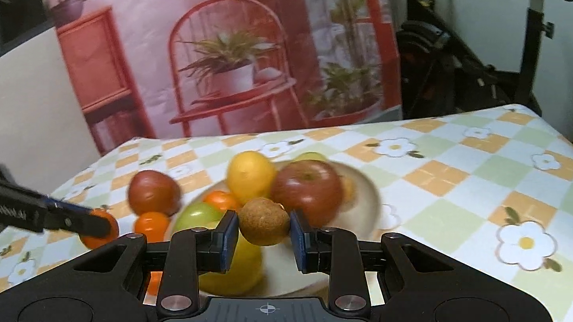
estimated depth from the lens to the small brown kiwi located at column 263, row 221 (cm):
13.4
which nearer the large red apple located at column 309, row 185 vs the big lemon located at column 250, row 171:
large red apple
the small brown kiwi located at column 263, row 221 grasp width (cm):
2.5
